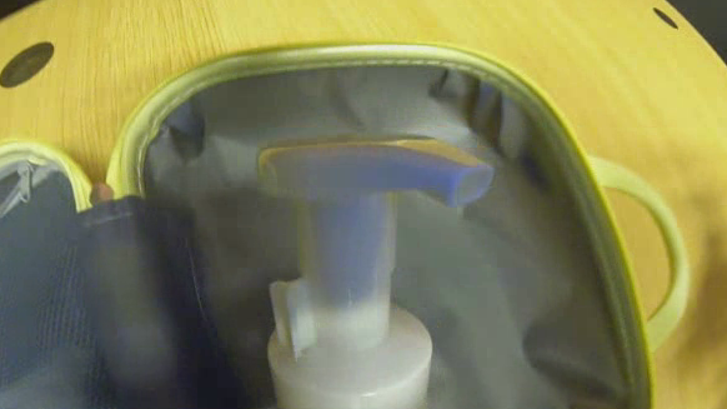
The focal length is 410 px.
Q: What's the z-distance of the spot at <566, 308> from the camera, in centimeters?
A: 20.5 cm
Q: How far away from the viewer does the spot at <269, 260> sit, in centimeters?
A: 19.5 cm
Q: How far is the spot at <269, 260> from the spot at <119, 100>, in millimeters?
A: 207 mm
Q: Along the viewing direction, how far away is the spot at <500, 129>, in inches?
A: 9.2 in
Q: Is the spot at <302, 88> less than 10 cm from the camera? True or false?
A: false
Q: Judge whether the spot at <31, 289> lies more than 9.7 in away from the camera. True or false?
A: false
